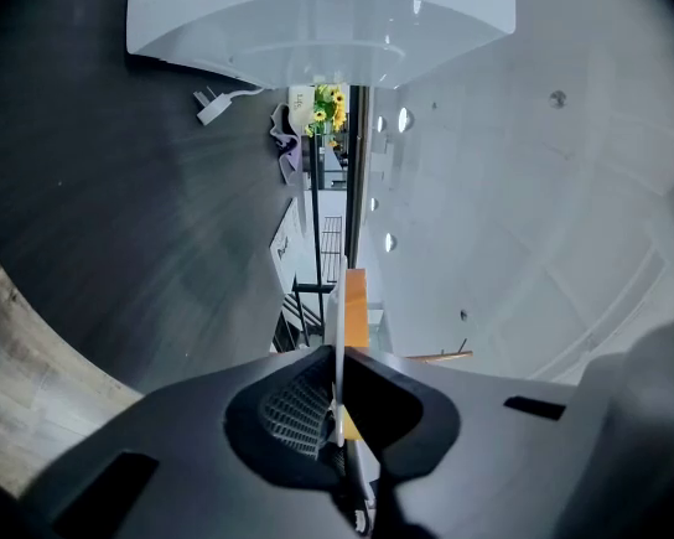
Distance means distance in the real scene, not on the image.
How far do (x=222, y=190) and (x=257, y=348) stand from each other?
310 mm

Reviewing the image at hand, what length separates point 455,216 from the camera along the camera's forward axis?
131.20 inches

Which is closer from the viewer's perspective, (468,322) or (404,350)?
(468,322)

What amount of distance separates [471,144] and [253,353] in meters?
4.129

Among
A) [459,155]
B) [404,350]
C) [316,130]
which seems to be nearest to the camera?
[316,130]

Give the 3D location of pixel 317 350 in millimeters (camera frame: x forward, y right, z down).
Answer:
(100, -10, 45)

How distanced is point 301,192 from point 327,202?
21.103 feet

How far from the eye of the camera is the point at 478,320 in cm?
289.0

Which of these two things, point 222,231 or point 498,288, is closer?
point 222,231

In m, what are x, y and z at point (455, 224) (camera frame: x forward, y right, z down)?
(3.356, 2.386, -0.874)

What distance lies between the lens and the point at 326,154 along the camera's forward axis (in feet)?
19.845

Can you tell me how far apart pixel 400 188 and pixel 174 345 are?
6060 millimetres

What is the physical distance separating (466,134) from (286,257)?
4.028m

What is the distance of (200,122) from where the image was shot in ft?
0.468

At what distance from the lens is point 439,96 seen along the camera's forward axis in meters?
2.793

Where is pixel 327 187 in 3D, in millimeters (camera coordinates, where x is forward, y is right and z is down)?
(6593, -343, -3051)

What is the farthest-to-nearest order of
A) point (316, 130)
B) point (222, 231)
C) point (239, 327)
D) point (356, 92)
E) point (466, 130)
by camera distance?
point (466, 130) → point (356, 92) → point (316, 130) → point (239, 327) → point (222, 231)

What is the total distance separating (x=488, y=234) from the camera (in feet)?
8.553

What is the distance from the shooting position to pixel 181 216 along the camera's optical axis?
5.94 inches

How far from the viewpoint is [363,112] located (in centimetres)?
61.7

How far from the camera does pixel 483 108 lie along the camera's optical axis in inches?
77.92

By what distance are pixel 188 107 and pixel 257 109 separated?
19.4 centimetres

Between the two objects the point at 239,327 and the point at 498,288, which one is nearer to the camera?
the point at 239,327
